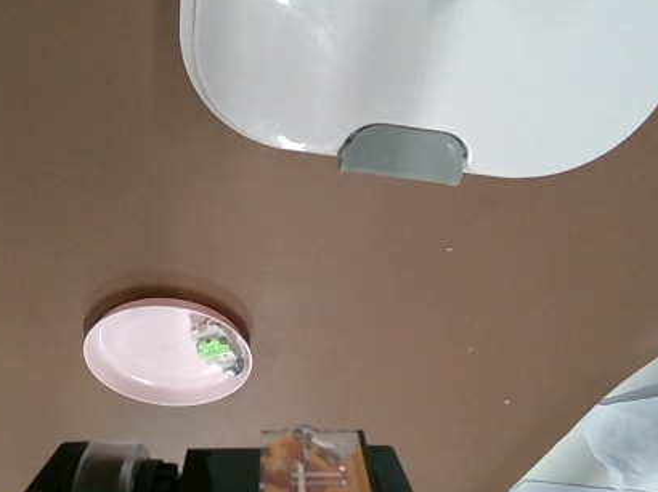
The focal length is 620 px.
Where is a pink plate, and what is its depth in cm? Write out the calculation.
Position in the image: (140, 348)
Endpoints: (84, 351), (249, 351)
Size in pixels = 249 - 84 = 165 px
Physical size ≈ 18.0 cm
Depth = focal length × physical size / size in pixels = 620 × 18.0 / 165 = 67.6 cm
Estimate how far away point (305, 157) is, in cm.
50.6
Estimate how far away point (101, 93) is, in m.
0.464
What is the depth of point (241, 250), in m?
0.582
